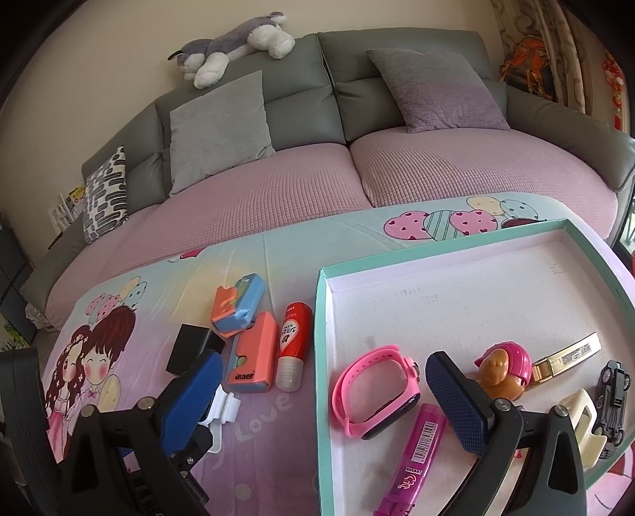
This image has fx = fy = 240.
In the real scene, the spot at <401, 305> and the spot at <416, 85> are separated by 74 cm, point to point.
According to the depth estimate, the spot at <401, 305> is 20 cm from the camera.
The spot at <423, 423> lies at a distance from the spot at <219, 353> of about 18 cm.
